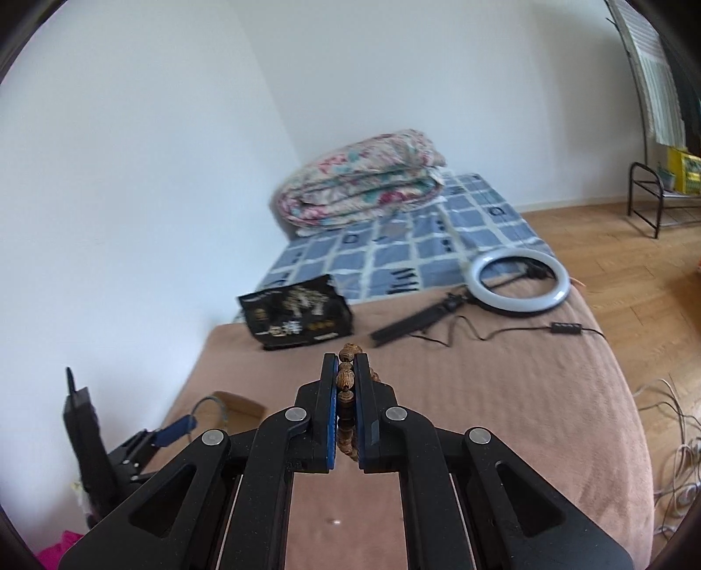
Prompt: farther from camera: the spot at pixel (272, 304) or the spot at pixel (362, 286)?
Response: spot at pixel (362, 286)

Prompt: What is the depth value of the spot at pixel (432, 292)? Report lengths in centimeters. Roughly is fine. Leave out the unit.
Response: 59

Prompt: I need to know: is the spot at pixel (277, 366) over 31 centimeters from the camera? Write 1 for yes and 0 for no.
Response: 1

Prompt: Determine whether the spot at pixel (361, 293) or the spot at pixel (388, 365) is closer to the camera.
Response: spot at pixel (388, 365)

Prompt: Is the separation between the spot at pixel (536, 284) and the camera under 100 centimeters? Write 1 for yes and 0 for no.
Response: 1

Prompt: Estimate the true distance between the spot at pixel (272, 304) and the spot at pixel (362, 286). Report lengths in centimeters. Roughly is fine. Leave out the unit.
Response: 27

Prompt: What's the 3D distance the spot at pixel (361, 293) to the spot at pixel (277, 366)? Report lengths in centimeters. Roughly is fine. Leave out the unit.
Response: 29

